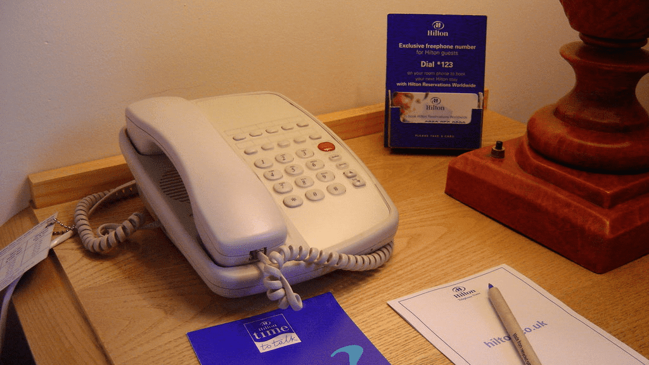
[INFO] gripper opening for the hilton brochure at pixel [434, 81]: 0.095 m
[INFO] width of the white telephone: 0.155 m
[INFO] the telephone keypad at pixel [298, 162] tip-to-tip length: 0.116 m
